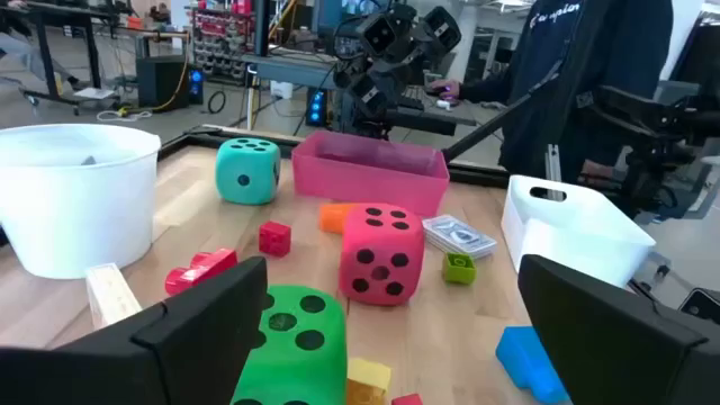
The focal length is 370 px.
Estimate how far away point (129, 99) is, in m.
4.144
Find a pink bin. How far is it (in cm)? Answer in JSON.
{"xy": [353, 169], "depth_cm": 55.1}
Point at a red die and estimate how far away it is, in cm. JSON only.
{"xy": [384, 237], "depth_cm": 34.0}
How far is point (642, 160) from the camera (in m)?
0.754
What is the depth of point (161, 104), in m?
4.250
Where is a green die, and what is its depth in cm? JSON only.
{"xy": [458, 266], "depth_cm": 42.0}
